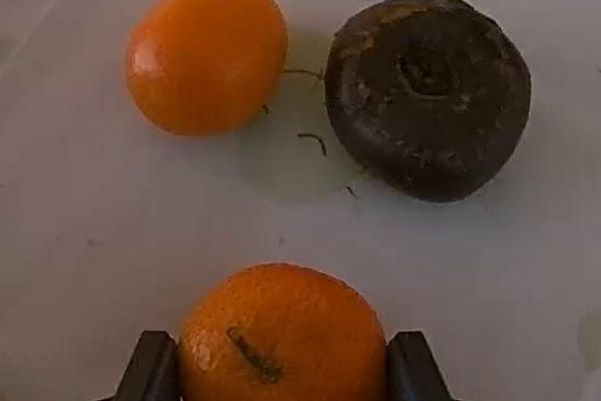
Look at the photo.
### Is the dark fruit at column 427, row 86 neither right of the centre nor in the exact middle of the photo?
no

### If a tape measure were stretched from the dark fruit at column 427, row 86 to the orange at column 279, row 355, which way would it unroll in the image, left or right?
left

